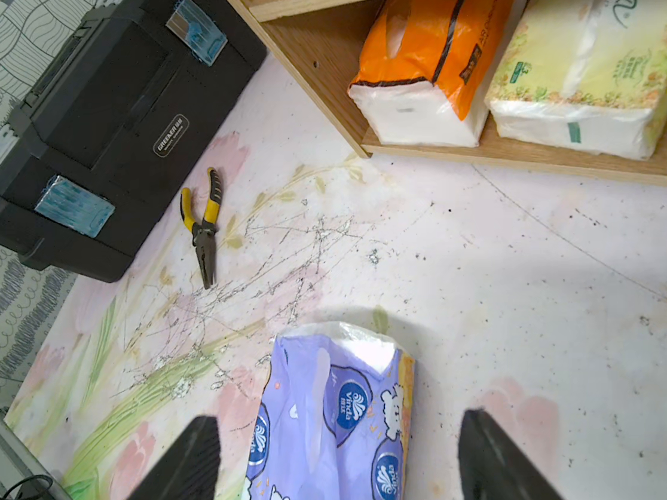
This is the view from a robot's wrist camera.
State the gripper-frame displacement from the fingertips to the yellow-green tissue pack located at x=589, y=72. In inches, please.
5.7 right, 1.9 up, 6.9 forward
